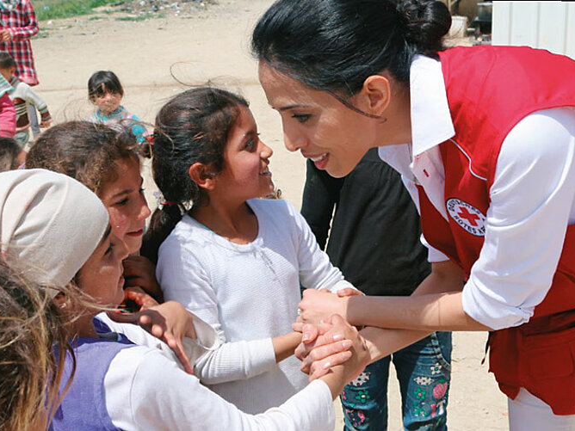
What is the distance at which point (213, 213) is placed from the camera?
8.13ft

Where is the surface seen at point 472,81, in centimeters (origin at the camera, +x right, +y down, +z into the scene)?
(43, -31, 174)

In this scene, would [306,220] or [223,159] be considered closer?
[223,159]

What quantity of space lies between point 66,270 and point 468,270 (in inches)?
42.7

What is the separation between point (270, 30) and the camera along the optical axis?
6.18 feet

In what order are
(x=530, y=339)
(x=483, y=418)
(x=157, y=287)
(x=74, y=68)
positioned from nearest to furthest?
(x=530, y=339) < (x=157, y=287) < (x=483, y=418) < (x=74, y=68)

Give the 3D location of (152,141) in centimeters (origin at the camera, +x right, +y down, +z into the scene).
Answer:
(-45, -25, 249)

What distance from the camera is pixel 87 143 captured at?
2.23m

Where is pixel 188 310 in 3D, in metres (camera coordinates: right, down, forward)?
(-0.29, 0.28, 2.22)

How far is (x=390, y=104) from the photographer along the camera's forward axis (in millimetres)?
1893

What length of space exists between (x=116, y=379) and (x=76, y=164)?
0.85 metres

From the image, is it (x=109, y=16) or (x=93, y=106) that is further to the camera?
(x=109, y=16)

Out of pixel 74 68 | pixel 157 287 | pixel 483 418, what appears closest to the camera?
pixel 157 287

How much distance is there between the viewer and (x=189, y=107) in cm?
243

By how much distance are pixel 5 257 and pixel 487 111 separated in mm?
1082

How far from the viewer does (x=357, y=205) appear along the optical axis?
117 inches

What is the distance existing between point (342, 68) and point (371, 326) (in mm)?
842

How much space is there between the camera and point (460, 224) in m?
1.91

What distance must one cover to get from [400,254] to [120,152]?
123cm

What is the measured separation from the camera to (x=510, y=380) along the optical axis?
6.67ft

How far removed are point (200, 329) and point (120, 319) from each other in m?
0.29

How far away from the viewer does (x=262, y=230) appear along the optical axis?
251 centimetres
